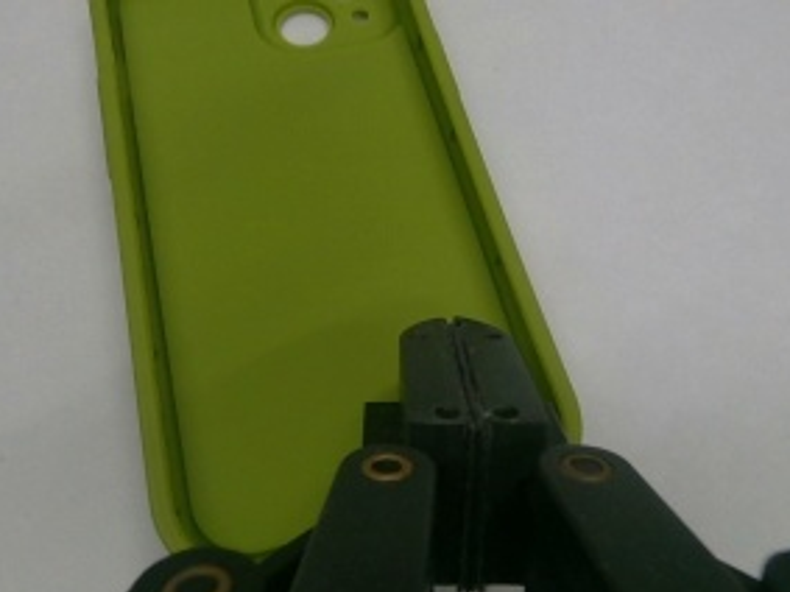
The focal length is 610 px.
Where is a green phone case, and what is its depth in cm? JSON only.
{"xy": [311, 224], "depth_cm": 13.6}
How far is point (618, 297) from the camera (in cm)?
13.2
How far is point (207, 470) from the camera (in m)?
0.117
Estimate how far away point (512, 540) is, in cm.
7.6
